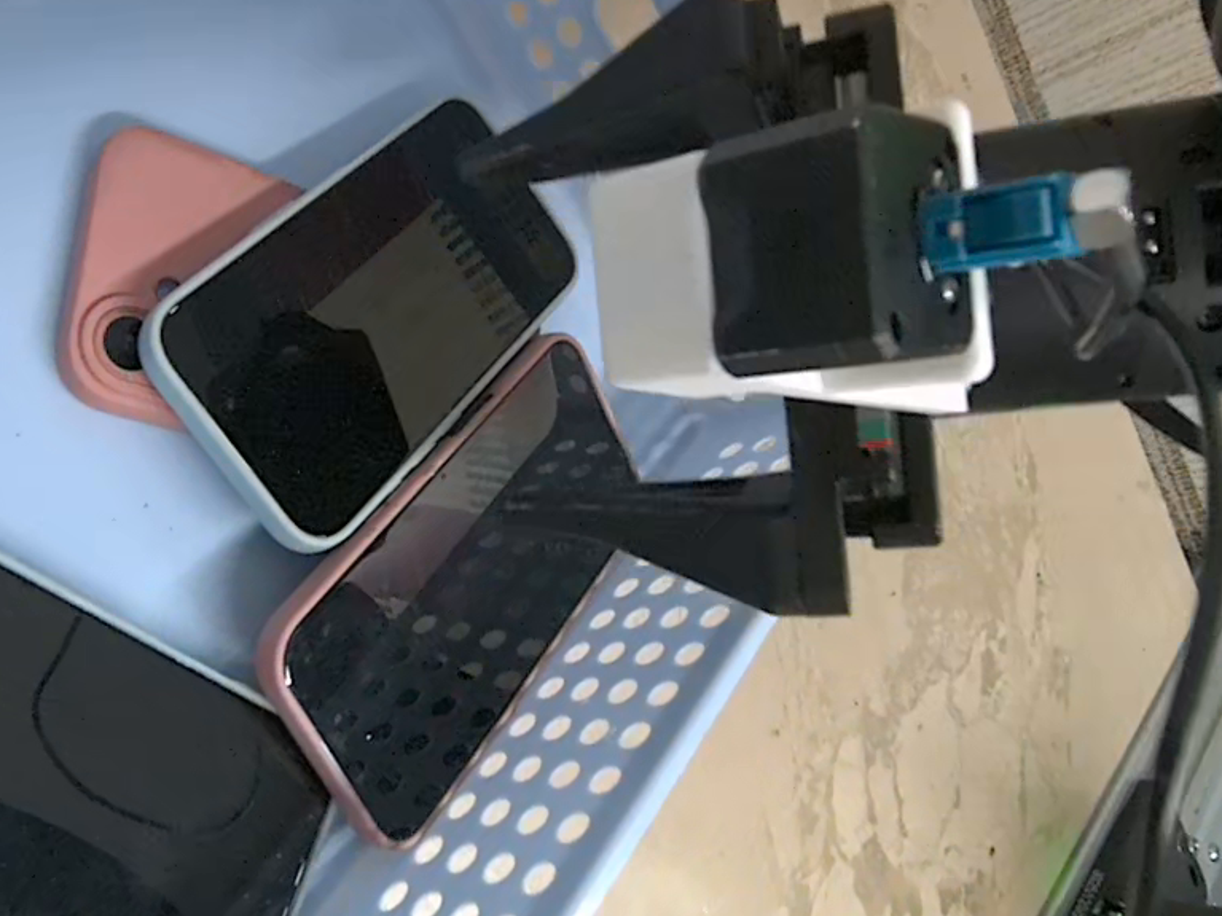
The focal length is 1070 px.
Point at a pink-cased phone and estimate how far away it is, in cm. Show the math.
Position in the image: (176, 201)
Edges: (92, 406), (210, 149)
Size in the image = sqrt((210 - 92)^2 + (406 - 149)^2) = 283 px
Actual size: about 7.4 cm
Distance from the camera = focal length * actual size / size in the image = 1070 * 7.4 / 283 = 28.0 cm
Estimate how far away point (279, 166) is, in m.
0.316
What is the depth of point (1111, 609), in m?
0.569
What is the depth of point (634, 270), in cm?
16.9
